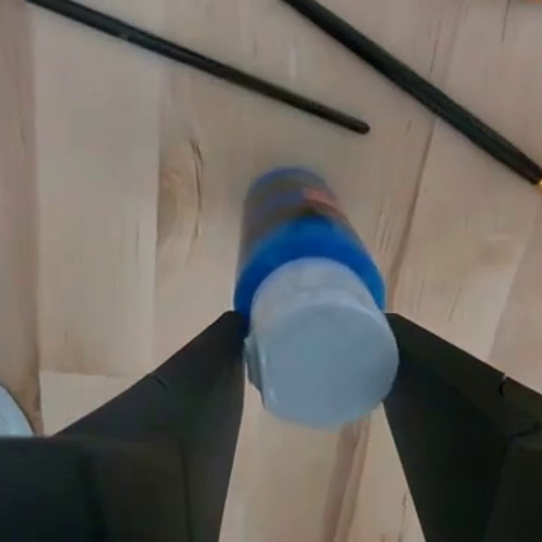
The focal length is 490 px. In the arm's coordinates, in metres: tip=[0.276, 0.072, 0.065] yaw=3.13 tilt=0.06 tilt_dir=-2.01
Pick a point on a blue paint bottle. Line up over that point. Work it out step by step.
Blue paint bottle: at (307, 301)
Going straight down, the gripper lands at: (320, 356)
Offset right in the image ≈ -0.005 m
Offset up in the image ≈ 0.022 m
Image right, in the arm's axes = (cos(yaw), sin(yaw)) = (cos(3.13), sin(3.13)) = (-1.000, 0.012)
Image up, in the arm's axes = (-sin(yaw), cos(yaw)) = (-0.012, -1.000)
Move = offset right · image right + offset up · image up = -0.005 · (-1.000, 0.012) + 0.022 · (-0.012, -1.000) = (0.005, -0.022) m
Goal = tip + move = (0.276, 0.072) + (0.005, -0.022) = (0.281, 0.050) m
Length of the move = √(0.005² + (-0.022)²) = 0.023 m
Lined up to begin with (within 0.02 m)? 0.023 ≥ 0.02, so no
